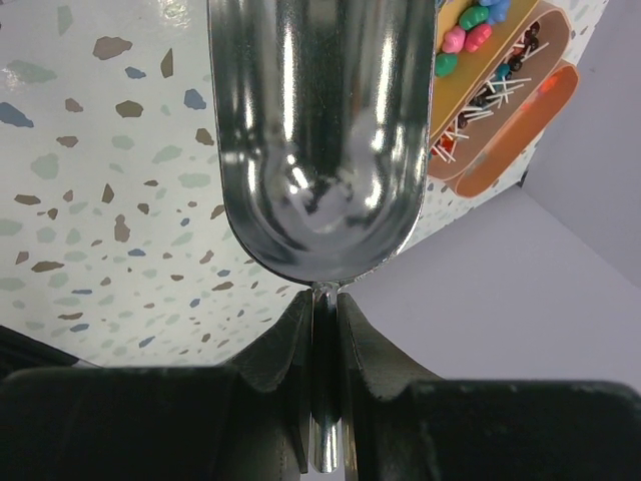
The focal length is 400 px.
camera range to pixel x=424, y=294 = 686 millimetres
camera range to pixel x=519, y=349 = 630 millimetres
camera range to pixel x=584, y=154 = 623 millimetres
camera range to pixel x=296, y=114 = 118 millimetres
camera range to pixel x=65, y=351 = 386 millimetres
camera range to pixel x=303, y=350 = 88 millimetres
